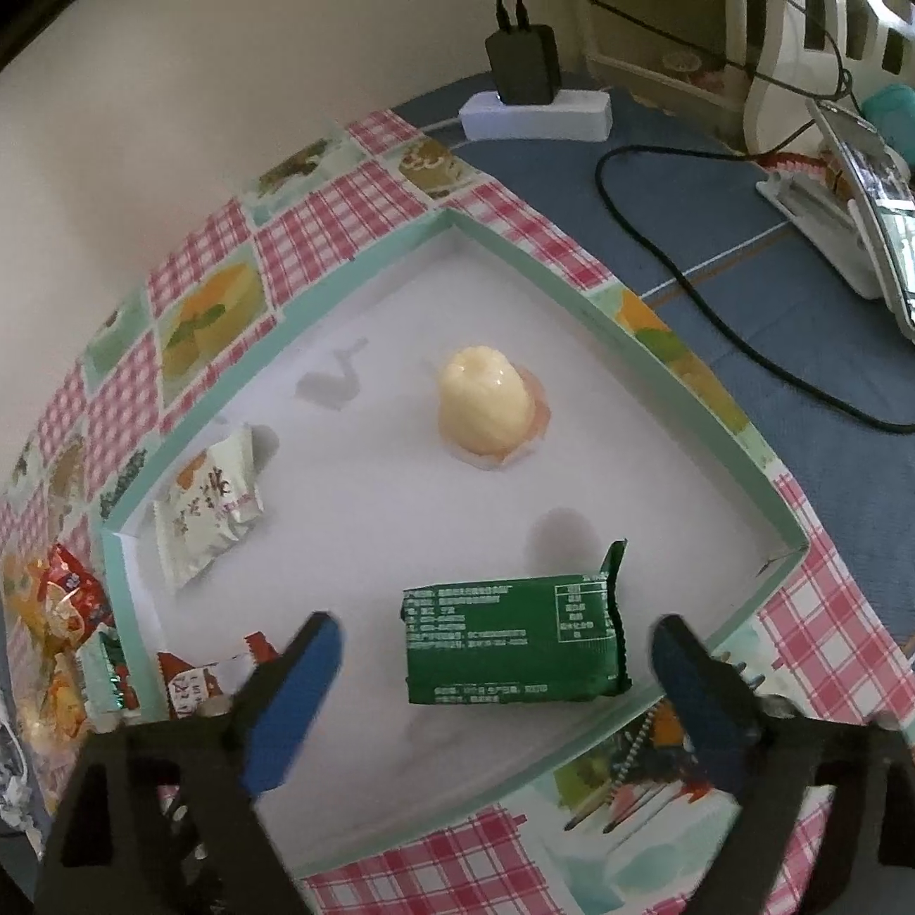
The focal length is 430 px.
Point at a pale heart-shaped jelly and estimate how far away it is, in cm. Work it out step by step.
Position in the image: (485, 405)
Endpoints: (439, 372), (528, 432)
Span in the image = √((528 - 439)² + (432 - 372)²) = 107 px
Real span ≈ 4.1 cm
Depth = focal length × real span / span in the image = 430 × 4.1 / 107 = 16.5 cm
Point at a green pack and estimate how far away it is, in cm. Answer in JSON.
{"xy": [513, 641], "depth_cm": 13.0}
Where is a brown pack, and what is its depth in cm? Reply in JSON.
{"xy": [193, 683], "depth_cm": 15.2}
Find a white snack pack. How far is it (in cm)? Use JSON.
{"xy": [210, 504], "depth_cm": 18.2}
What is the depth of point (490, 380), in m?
0.146
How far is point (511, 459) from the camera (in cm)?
17.4
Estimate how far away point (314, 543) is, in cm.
18.4
